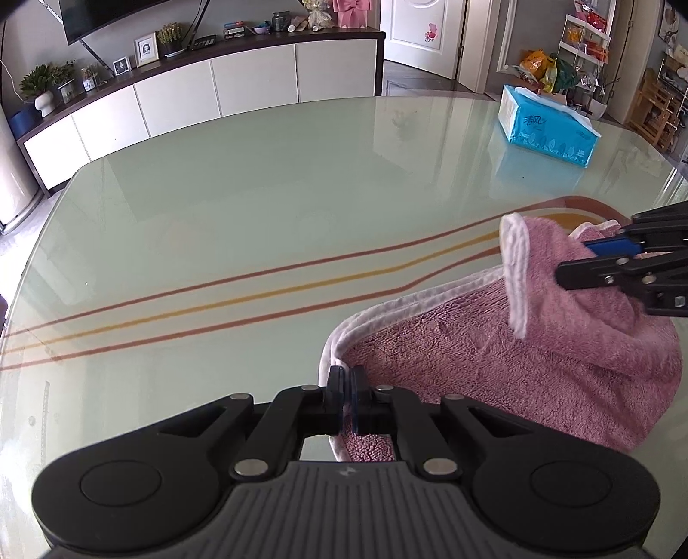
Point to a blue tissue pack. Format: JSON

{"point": [546, 125]}

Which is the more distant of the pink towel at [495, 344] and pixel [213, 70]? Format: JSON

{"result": "pixel [213, 70]"}

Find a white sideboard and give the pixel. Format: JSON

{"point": [215, 90]}

